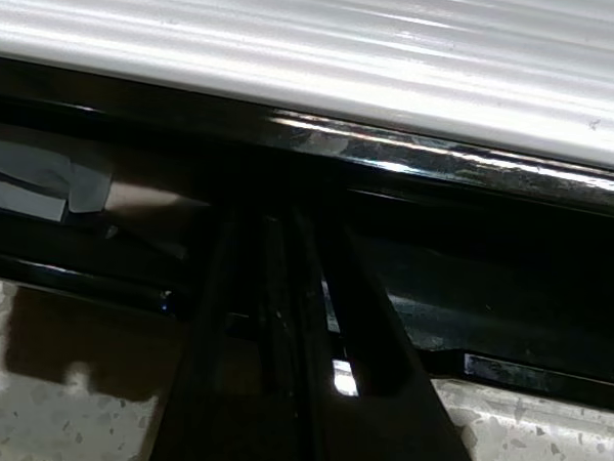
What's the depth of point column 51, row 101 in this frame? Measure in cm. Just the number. 9.7
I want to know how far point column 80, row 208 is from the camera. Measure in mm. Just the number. 134
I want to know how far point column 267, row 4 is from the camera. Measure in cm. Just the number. 10.4
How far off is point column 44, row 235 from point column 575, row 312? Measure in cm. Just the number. 11.5
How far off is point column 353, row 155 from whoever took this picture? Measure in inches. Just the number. 3.9
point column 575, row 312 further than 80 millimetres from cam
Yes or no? Yes.
